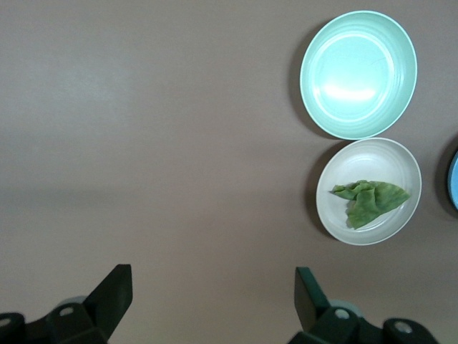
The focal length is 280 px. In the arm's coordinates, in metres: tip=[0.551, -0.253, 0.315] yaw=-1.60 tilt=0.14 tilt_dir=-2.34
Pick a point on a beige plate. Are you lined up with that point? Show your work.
Beige plate: pixel (372, 154)
Going straight down, the gripper lands at: (206, 178)
Gap right in the picture ≈ 0.297 m
Gap up in the picture ≈ 0.033 m
Picture right, in the arm's axes = (cos(yaw), sin(yaw)) = (cos(-1.60), sin(-1.60)) = (-0.029, -1.000)
Picture up, in the arm's axes = (-sin(yaw), cos(yaw)) = (1.000, -0.029)
Move = gap right × picture right + gap up × picture up = 0.297 × (-0.029, -1.000) + 0.033 × (1.000, -0.029) = (0.024, -0.298) m
Goal = tip + move = (0.551, -0.253) + (0.024, -0.298) = (0.575, -0.551) m
Length of the move = √(0.024² + (-0.298)²) = 0.299 m
Lined up (within 0.02 m)? 0.299 ≥ 0.02, so no
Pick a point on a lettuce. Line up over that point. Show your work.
Lettuce: pixel (368, 201)
Going straight down, the gripper lands at: (206, 178)
Gap right in the picture ≈ 0.288 m
Gap up in the picture ≈ -0.049 m
Picture right, in the arm's axes = (cos(yaw), sin(yaw)) = (cos(-1.60), sin(-1.60)) = (-0.029, -1.000)
Picture up, in the arm's axes = (-sin(yaw), cos(yaw)) = (1.000, -0.029)
Move = gap right × picture right + gap up × picture up = 0.288 × (-0.029, -1.000) + (-0.049) × (1.000, -0.029) = (-0.057, -0.287) m
Goal = tip + move = (0.551, -0.253) + (-0.057, -0.287) = (0.494, -0.540) m
Length of the move = √((-0.057)² + (-0.287)²) = 0.293 m
Already lined up (within 0.02 m)? 0.293 ≥ 0.02, so no
